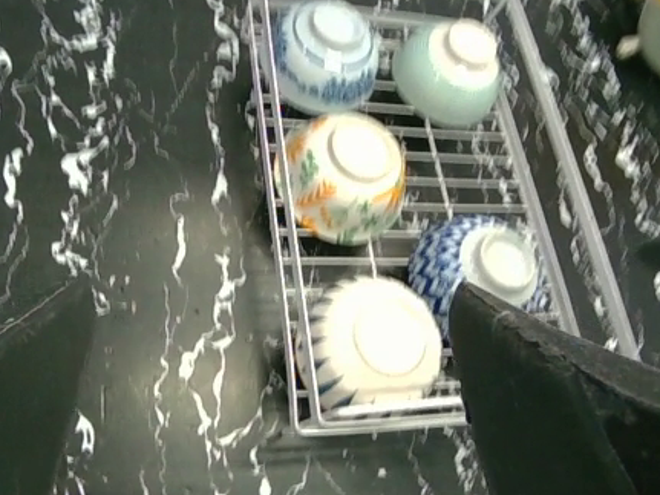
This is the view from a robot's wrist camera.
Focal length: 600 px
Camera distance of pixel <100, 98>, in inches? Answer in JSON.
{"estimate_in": 21}

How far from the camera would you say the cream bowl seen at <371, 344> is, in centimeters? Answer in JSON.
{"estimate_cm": 42}

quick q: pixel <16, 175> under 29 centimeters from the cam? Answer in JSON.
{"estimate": false}

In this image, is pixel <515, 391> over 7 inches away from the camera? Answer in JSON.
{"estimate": false}

